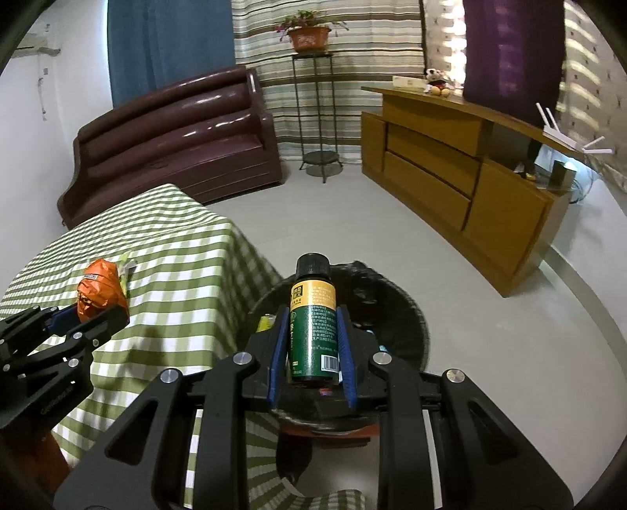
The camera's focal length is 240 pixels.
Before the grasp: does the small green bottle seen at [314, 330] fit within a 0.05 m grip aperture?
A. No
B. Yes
B
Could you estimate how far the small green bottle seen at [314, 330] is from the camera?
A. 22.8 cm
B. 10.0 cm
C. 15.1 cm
B
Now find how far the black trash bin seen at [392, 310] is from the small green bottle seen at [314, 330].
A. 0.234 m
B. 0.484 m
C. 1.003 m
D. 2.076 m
A
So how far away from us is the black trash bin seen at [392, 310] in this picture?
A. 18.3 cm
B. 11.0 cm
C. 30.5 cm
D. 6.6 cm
C
